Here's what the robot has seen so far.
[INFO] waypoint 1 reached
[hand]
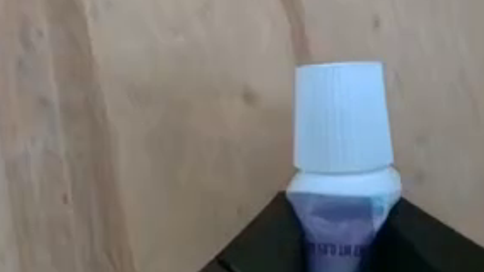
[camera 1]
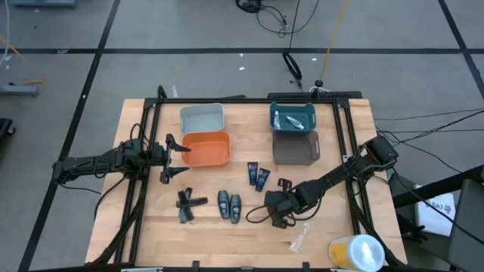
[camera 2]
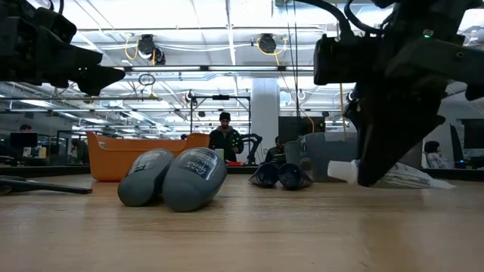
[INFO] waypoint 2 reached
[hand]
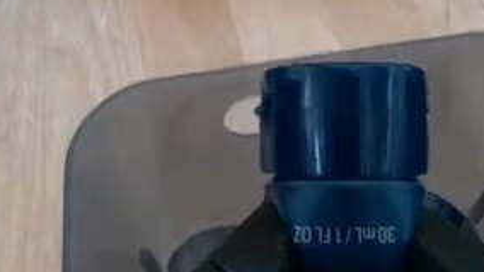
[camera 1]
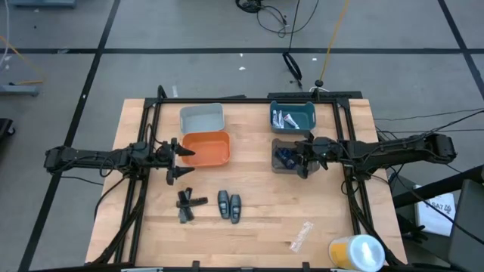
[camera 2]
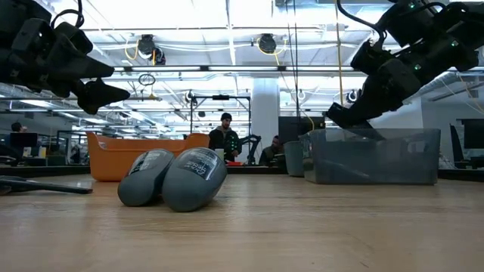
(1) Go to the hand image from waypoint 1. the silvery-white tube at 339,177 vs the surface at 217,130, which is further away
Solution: surface at 217,130
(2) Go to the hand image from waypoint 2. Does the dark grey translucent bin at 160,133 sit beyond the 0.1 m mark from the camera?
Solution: Yes
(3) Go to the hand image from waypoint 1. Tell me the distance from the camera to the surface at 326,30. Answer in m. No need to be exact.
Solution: 0.11
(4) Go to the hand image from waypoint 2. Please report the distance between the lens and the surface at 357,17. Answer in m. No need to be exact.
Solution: 0.27
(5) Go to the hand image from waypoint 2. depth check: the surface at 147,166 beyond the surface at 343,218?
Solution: Yes
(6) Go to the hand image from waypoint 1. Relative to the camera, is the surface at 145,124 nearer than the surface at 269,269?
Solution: No
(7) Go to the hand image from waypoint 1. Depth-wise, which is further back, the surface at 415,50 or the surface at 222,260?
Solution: surface at 415,50
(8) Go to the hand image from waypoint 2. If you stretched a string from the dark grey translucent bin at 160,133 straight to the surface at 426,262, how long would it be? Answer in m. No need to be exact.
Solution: 0.12
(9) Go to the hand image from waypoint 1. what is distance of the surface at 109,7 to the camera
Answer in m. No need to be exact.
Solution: 0.12
